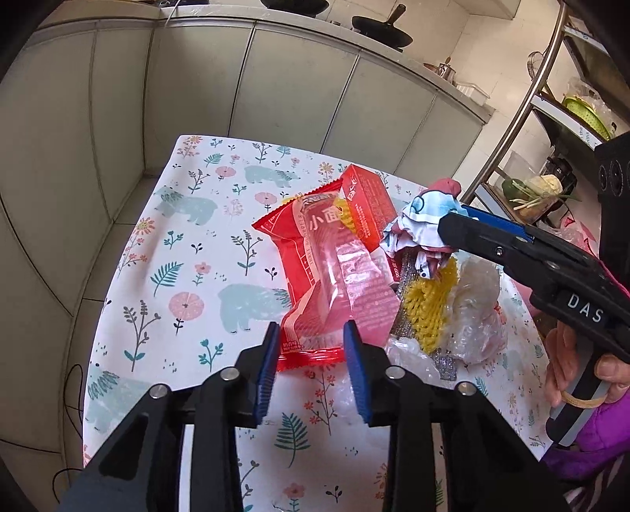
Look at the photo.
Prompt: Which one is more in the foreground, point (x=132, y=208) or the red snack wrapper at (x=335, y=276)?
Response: the red snack wrapper at (x=335, y=276)

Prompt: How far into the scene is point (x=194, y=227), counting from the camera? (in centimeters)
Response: 18.2 cm

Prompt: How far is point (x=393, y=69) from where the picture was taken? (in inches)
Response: 26.8 in

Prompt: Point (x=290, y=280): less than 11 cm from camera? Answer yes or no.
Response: no

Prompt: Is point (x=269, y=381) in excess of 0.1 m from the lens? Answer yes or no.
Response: no

